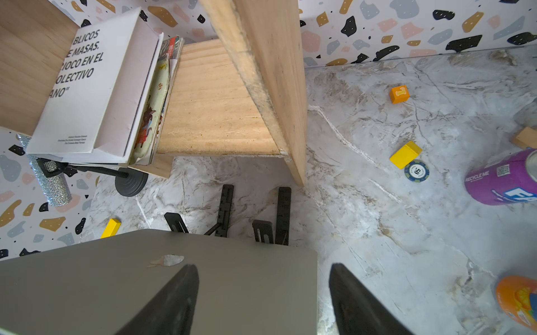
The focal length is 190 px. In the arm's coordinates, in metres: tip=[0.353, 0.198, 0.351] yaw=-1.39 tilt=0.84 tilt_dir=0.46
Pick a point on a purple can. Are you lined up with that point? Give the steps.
Purple can: pixel (487, 182)
Going straight down, the gripper lands at: (311, 245)
Gap right in the image: about 0.284 m
Gap up in the image: about 0.095 m
Image right, in the arm's axes = (cos(yaw), sin(yaw)) = (cos(-1.39), sin(-1.39)) = (0.180, -0.984)
Image up, in the arm's axes = (-sin(yaw), cos(yaw)) = (0.984, 0.180)
Move = gap right * image right + gap up * image up = 0.284 * (0.180, -0.984) + 0.095 * (0.984, 0.180) = (0.145, -0.262) m
Goal = tip + move = (0.353, 0.198) + (0.145, -0.262) = (0.498, -0.064) m
Distance to move = sqrt(0.145^2 + (-0.262)^2) = 0.299 m
Lined up (within 0.02 m)? 0.299 >= 0.02, so no
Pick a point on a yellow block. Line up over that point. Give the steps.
Yellow block: pixel (405, 155)
Going straight down, the gripper lands at: (311, 245)
Gap right in the image: about 0.196 m
Gap up in the image: about 0.161 m
Image right, in the arm's axes = (cos(yaw), sin(yaw)) = (cos(-1.39), sin(-1.39)) = (0.180, -0.984)
Image up, in the arm's axes = (-sin(yaw), cos(yaw)) = (0.984, 0.180)
Move = gap right * image right + gap up * image up = 0.196 * (0.180, -0.984) + 0.161 * (0.984, 0.180) = (0.194, -0.164) m
Goal = tip + move = (0.353, 0.198) + (0.194, -0.164) = (0.547, 0.034) m
Distance to move = sqrt(0.194^2 + (-0.164)^2) = 0.254 m
Lined up to begin with (within 0.02 m)? 0.254 >= 0.02, so no
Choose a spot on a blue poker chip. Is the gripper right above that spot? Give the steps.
Blue poker chip: pixel (416, 170)
Going straight down, the gripper lands at: (311, 245)
Gap right in the image: about 0.215 m
Gap up in the image: about 0.135 m
Image right, in the arm's axes = (cos(yaw), sin(yaw)) = (cos(-1.39), sin(-1.39)) = (0.180, -0.984)
Image up, in the arm's axes = (-sin(yaw), cos(yaw)) = (0.984, 0.180)
Move = gap right * image right + gap up * image up = 0.215 * (0.180, -0.984) + 0.135 * (0.984, 0.180) = (0.172, -0.187) m
Goal = tip + move = (0.353, 0.198) + (0.172, -0.187) = (0.525, 0.011) m
Distance to move = sqrt(0.172^2 + (-0.187)^2) = 0.254 m
Lined up (within 0.02 m)? 0.254 >= 0.02, so no
